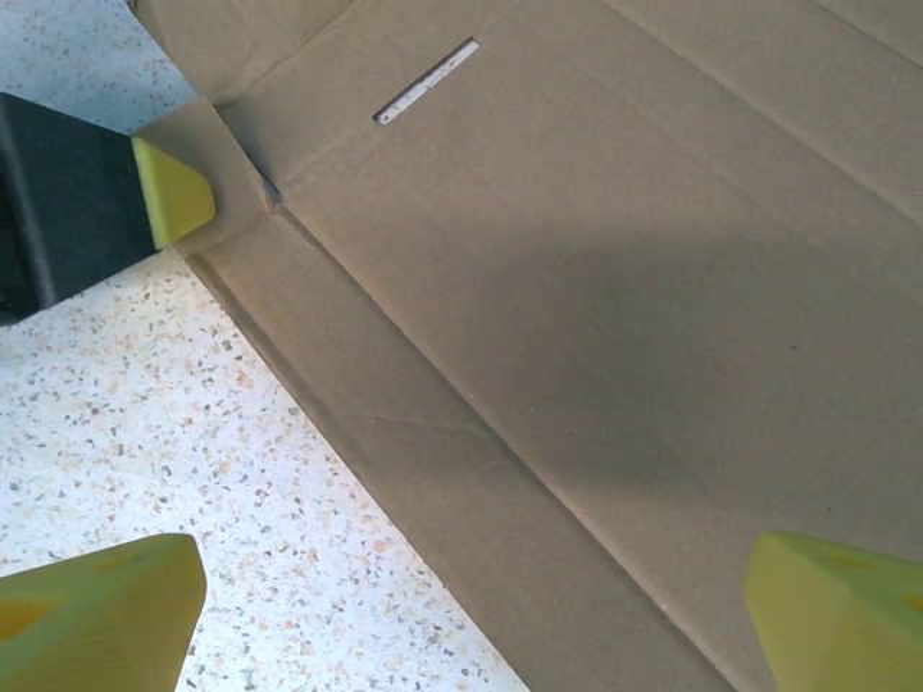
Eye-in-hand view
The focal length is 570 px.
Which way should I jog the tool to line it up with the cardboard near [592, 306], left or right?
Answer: right
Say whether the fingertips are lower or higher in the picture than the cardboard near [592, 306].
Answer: lower
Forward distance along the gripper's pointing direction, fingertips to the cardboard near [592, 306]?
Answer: 125 millimeters
